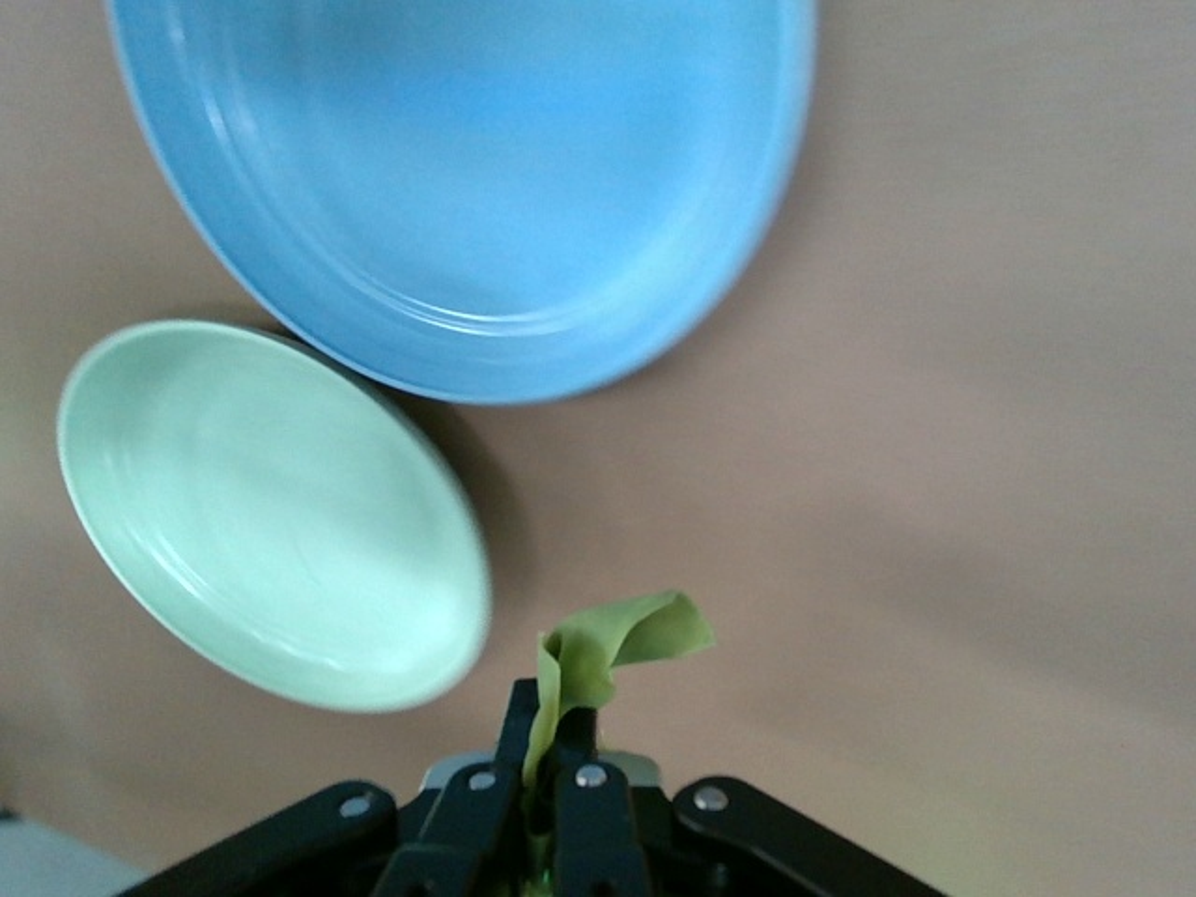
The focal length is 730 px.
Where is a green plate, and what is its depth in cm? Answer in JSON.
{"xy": [262, 514], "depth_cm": 32.4}
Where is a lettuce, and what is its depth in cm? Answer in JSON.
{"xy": [612, 645], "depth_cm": 14.6}
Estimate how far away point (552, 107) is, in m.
0.212
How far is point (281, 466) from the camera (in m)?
0.307
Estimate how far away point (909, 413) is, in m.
0.237
